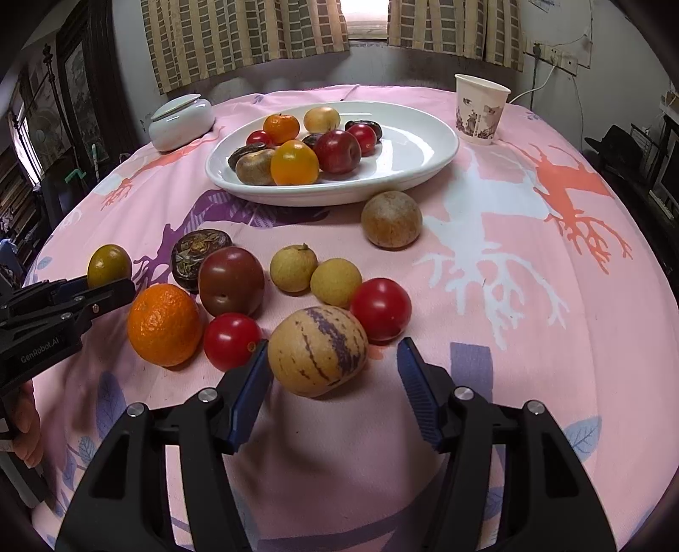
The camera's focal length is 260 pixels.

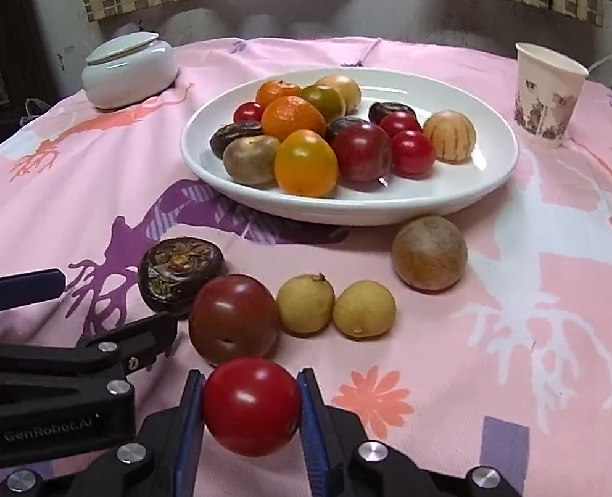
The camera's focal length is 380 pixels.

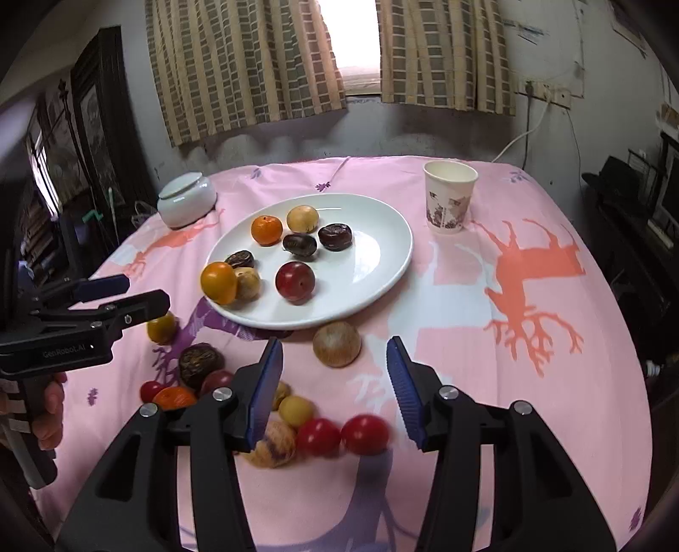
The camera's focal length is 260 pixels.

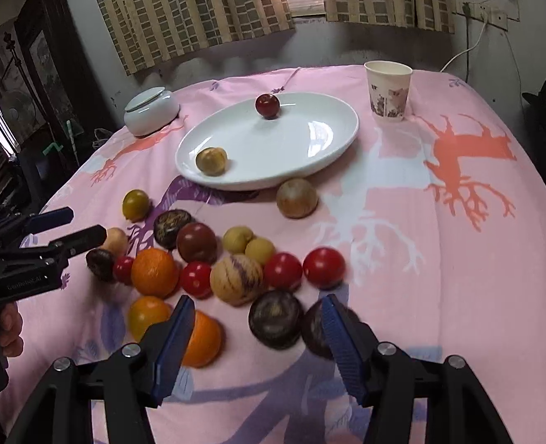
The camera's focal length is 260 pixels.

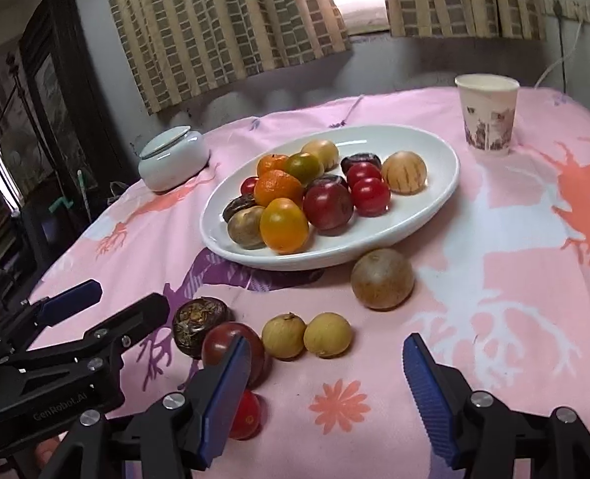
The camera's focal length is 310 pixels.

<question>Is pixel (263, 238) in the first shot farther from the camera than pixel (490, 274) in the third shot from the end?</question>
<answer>no</answer>
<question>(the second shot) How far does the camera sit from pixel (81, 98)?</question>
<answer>49.5 centimetres</answer>
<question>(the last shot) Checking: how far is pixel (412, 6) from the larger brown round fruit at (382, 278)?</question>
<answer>88.1 centimetres</answer>
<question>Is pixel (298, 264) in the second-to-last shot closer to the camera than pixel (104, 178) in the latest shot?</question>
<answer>yes</answer>
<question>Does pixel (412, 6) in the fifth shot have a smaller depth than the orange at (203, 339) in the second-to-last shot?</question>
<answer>no</answer>
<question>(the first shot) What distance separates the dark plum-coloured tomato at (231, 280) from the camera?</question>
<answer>12.2 centimetres</answer>
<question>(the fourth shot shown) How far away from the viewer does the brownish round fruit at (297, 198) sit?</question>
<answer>23.6 centimetres</answer>
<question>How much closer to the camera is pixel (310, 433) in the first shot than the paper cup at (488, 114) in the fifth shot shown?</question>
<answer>14.4 centimetres</answer>
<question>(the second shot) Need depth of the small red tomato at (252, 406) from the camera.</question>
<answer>9.8 centimetres</answer>
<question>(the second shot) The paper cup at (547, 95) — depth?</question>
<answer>26.1 centimetres</answer>
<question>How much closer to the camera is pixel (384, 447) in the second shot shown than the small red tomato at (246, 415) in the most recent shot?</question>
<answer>6.2 centimetres</answer>
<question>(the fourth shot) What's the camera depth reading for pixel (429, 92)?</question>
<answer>37.8 centimetres</answer>
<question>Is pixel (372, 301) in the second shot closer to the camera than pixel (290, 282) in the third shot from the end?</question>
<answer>yes</answer>
